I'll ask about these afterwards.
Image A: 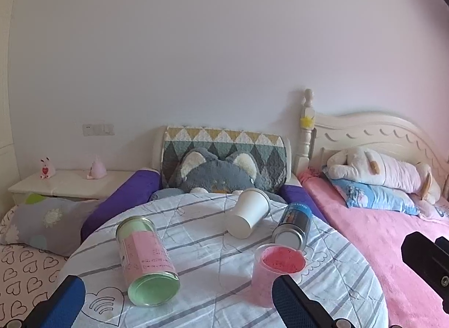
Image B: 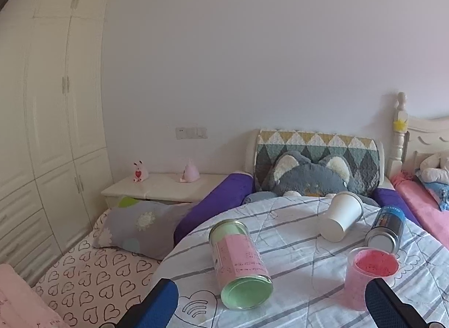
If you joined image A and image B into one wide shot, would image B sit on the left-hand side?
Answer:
yes
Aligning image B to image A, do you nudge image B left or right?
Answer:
left
